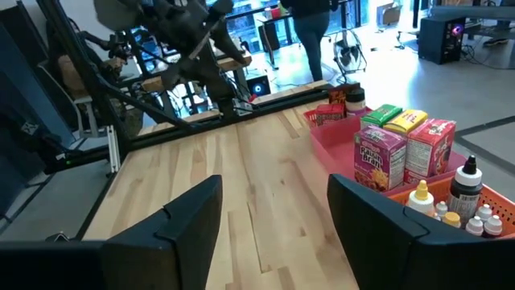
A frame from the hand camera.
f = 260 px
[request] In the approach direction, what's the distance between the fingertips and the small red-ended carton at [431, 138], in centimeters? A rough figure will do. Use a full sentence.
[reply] The small red-ended carton at [431, 138] lies ahead of the gripper tips, along the gripper axis, by 27 cm.
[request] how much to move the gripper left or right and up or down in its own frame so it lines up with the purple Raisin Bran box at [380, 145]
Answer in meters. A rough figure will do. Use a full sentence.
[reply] The sideways and vertical offset from the gripper's axis to the purple Raisin Bran box at [380, 145] is 0.18 m right and 0.09 m down.
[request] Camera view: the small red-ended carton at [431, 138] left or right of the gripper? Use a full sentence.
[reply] With the gripper as reference, the small red-ended carton at [431, 138] sits to the right.
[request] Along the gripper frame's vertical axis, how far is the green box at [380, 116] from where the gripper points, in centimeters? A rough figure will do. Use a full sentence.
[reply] The TCP, moving up or down in the end effector's frame to center on the green box at [380, 116], needs to go 7 cm down.
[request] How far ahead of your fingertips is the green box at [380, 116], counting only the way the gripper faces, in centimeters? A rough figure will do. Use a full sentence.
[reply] Projected onto the approach axis, the distance from the fingertips to the green box at [380, 116] comes to 36 cm.
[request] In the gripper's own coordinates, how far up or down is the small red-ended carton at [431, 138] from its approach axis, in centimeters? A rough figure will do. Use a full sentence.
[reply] In the gripper's own frame, the vertical correction needed to align with the small red-ended carton at [431, 138] is 7 cm down.
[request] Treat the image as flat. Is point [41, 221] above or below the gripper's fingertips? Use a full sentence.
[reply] Point [41, 221] appears below the gripper's fingertips in the image.
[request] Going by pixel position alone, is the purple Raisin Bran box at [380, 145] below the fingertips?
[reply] No.
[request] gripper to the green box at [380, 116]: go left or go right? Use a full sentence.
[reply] In the photo, the green box at [380, 116] is found to the right of the gripper.
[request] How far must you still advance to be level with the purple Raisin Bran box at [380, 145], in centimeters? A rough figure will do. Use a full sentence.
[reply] Ignoring sideways offset, the purple Raisin Bran box at [380, 145] is ahead of the fingertips along the gripper's axis by 29 cm.
